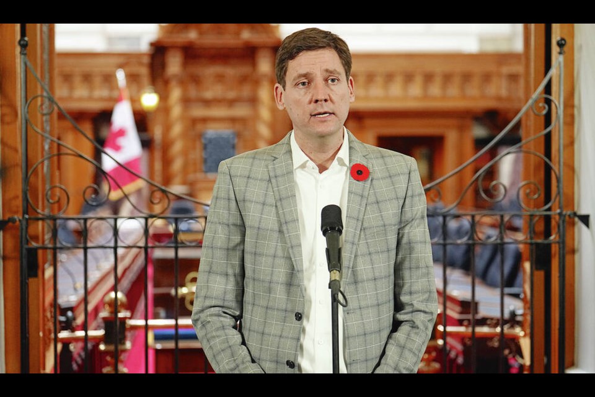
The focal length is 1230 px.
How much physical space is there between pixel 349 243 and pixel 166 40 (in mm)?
14928

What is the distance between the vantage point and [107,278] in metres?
8.32

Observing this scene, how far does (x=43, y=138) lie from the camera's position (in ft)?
17.1

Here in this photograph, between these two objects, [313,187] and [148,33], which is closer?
[313,187]

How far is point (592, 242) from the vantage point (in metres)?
4.67

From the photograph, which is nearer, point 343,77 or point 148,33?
point 343,77

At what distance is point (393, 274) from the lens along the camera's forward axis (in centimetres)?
287

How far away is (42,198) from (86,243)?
0.60 m

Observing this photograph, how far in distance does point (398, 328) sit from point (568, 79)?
2.33 meters

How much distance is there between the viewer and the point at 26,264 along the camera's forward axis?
4.70 m

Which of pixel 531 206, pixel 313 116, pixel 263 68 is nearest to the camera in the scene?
pixel 313 116

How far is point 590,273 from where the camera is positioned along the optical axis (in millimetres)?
4684

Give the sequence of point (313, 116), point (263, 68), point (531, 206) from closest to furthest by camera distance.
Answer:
1. point (313, 116)
2. point (531, 206)
3. point (263, 68)

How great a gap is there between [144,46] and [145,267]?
1520 centimetres

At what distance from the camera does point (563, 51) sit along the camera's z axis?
462 cm

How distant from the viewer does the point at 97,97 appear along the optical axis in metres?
17.2

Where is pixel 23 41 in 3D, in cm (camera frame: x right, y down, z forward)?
(-100, -57, 452)

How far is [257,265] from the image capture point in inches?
109

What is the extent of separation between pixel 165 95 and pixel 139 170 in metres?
6.50

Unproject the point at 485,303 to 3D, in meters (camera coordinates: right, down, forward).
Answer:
(1.10, 0.61, 7.21)

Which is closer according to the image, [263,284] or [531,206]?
[263,284]

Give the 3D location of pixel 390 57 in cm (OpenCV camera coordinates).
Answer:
(130, -197, 1722)

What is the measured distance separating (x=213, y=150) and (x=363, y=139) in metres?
2.17
